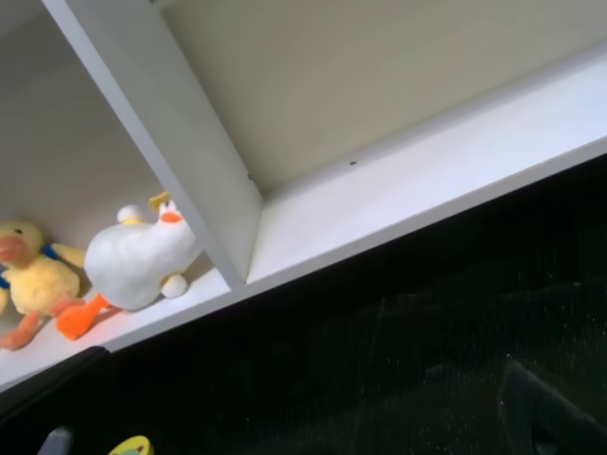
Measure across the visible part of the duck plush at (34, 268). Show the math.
Physical size ~ 12.6 cm
Endpoints: (33, 337), (35, 226)
Apparent size = sqrt((35 - 33)**2 + (337 - 226)**2) = 111 px
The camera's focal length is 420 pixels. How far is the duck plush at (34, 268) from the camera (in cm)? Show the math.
Depth = focal length * physical size / apparent size = 420 * 12.6 / 111 = 47.7 cm
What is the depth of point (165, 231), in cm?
35.8
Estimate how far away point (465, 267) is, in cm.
36.9
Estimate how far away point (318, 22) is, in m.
0.436
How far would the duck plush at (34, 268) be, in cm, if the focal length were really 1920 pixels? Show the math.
Depth = focal length * physical size / apparent size = 1920 * 12.6 / 111 = 217.9 cm
